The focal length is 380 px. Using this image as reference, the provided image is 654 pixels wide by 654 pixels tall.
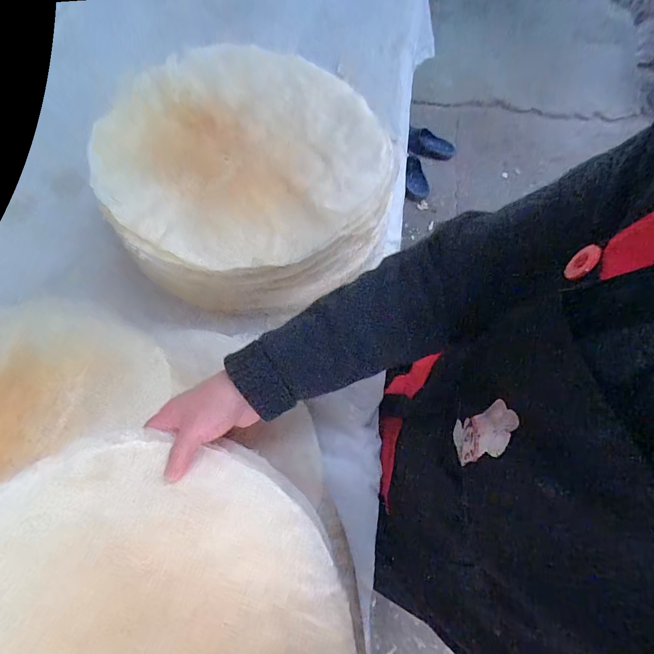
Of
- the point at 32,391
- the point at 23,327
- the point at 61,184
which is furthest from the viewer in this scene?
the point at 61,184

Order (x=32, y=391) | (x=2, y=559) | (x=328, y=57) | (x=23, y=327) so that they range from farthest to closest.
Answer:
1. (x=328, y=57)
2. (x=23, y=327)
3. (x=32, y=391)
4. (x=2, y=559)

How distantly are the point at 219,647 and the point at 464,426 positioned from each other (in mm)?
266

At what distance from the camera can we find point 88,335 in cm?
48.0

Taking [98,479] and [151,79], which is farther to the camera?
[151,79]

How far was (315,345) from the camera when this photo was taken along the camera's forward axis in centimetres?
36.2

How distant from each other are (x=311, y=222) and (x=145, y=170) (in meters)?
0.212

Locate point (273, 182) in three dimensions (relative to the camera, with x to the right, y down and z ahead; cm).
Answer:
(-6.8, -18.4, 48.7)

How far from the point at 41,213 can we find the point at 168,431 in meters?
0.427

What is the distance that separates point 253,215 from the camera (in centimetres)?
45.6

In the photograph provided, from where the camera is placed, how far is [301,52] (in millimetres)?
855

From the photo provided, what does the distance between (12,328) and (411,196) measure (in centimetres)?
159.1

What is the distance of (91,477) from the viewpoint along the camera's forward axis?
0.338 meters

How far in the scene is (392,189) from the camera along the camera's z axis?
518 mm

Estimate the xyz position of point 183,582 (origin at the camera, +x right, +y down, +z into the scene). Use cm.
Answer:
(-11.9, 21.2, 32.0)

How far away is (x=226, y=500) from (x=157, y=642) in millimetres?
114

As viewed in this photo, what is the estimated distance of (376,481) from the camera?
0.420 meters

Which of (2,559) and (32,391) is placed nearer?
(2,559)

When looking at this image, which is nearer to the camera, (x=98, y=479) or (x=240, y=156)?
(x=98, y=479)

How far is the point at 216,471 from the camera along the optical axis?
0.343m

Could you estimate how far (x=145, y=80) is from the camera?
1.695 ft

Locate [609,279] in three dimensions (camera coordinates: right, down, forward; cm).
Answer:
(13.6, -2.3, 18.5)

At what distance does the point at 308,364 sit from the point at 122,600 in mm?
246
